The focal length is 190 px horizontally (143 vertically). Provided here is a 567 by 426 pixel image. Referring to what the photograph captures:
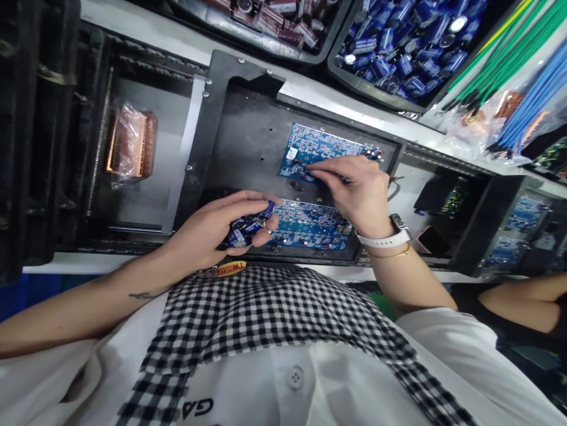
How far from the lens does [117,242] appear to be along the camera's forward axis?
9.65 inches

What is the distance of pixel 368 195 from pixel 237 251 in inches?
6.58

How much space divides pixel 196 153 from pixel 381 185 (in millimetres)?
203

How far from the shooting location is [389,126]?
30.2cm

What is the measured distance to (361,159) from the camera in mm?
242

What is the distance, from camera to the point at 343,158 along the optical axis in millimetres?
235

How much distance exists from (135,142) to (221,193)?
0.566 feet

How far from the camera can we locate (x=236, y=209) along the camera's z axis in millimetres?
172

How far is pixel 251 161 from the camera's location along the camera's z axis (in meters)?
0.24

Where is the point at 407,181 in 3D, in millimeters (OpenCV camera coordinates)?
(319, -110, 509)

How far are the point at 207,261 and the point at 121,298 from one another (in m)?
0.08

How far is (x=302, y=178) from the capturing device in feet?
0.90

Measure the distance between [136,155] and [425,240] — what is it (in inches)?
29.83

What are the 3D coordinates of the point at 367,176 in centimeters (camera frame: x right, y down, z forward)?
(9.0, -5.2, 21.0)

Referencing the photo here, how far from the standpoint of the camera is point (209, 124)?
0.18 m

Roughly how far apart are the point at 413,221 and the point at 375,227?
1.306 feet

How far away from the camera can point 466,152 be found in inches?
14.44

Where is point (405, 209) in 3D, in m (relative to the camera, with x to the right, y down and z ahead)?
(0.329, -0.012, 0.534)
